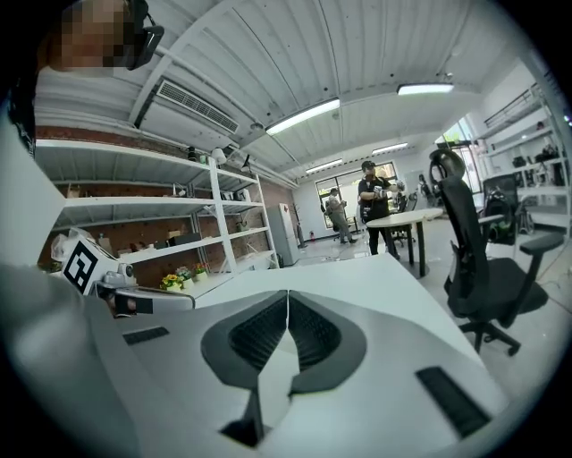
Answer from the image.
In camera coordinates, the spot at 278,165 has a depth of 4.14m.
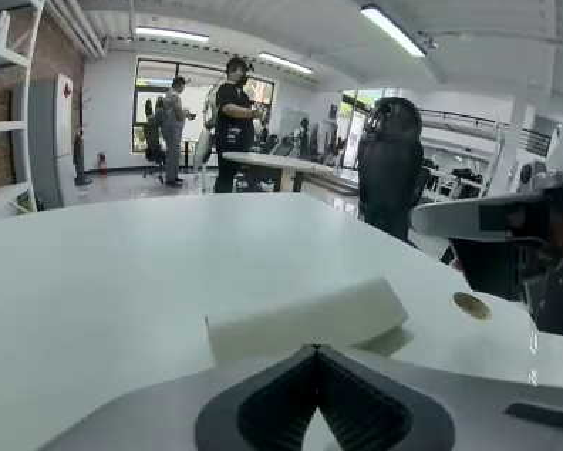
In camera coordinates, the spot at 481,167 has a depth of 2.71m.
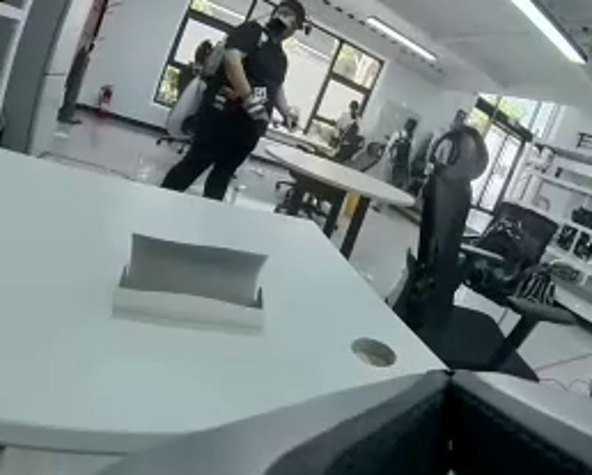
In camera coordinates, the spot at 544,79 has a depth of 3.63m.
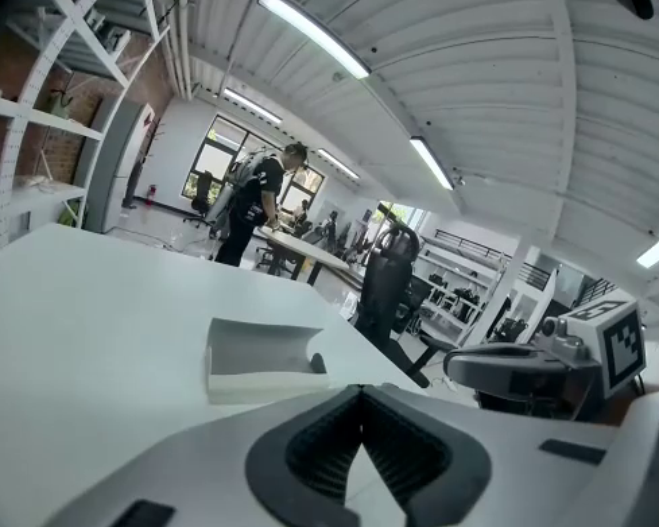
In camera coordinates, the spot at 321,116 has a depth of 3.47m.
